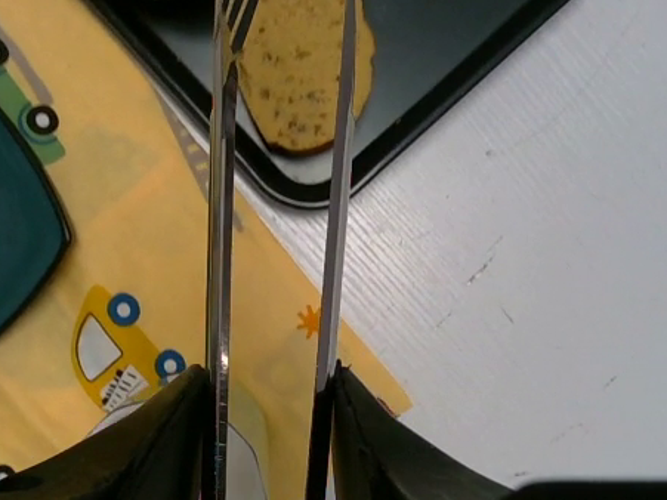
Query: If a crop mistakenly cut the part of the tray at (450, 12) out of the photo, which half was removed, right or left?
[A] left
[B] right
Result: [B]
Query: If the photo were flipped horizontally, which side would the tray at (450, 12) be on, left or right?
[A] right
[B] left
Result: [B]
